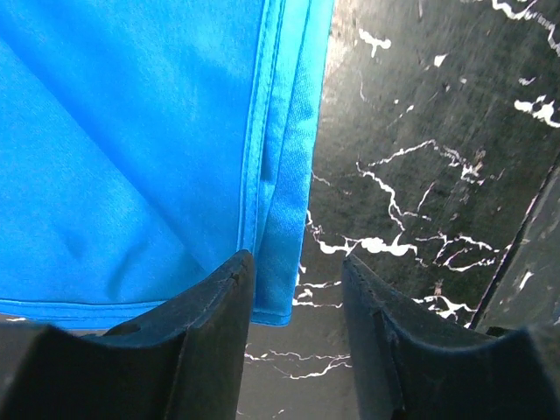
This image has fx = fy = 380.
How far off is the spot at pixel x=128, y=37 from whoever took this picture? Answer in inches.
5.7 in.
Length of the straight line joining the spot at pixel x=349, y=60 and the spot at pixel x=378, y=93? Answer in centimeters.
2.1 cm.
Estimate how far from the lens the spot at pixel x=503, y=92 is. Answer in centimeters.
18.7 cm.
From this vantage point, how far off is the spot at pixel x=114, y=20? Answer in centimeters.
14.4 cm.
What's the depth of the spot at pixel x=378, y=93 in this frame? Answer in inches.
6.9 in.
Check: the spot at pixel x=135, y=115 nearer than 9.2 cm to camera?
Nope.
